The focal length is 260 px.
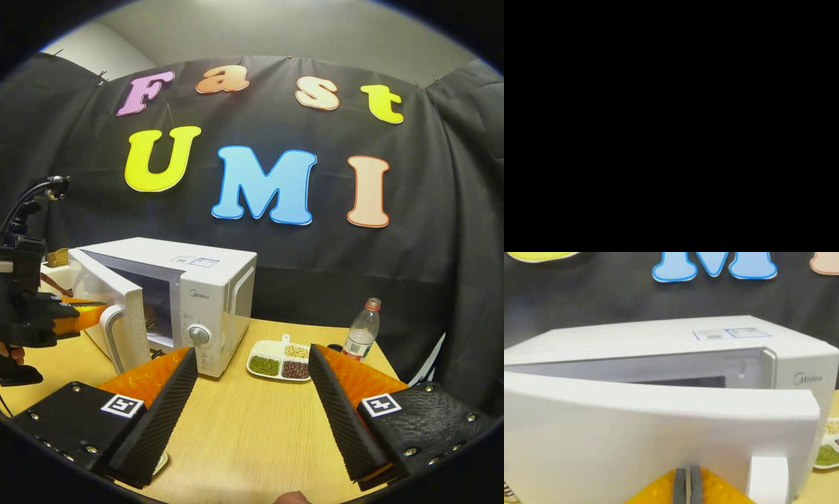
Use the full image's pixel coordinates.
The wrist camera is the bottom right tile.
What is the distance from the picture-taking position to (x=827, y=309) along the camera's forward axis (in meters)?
0.679

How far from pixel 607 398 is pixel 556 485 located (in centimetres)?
15.2

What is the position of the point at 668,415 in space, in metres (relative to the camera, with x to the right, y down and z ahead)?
(-0.002, 0.024, 0.146)

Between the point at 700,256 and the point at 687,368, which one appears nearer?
the point at 687,368

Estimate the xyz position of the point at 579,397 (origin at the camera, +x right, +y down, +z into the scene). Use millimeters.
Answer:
(-62, 16, 162)

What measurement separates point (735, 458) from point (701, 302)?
0.597 m

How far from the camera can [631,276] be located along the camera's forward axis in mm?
611

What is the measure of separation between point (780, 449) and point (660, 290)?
1.963ft

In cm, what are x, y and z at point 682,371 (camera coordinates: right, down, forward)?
(1.1, -0.7, 24.9)

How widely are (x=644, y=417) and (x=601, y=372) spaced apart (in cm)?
11.1

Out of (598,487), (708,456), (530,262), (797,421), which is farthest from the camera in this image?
(530,262)

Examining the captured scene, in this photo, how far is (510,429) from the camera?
0.666ft

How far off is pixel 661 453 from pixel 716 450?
1.42 inches

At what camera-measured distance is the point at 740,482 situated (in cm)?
15.6

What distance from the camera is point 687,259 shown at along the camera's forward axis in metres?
0.617

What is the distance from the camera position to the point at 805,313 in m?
0.685

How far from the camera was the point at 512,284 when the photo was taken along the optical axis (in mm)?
540

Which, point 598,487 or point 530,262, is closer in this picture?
point 598,487

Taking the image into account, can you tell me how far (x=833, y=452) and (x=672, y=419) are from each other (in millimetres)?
434

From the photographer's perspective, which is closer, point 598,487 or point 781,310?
point 598,487

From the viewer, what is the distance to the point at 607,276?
0.598 meters

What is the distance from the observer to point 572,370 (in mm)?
241

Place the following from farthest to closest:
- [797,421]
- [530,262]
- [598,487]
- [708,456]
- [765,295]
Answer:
[765,295], [530,262], [598,487], [708,456], [797,421]
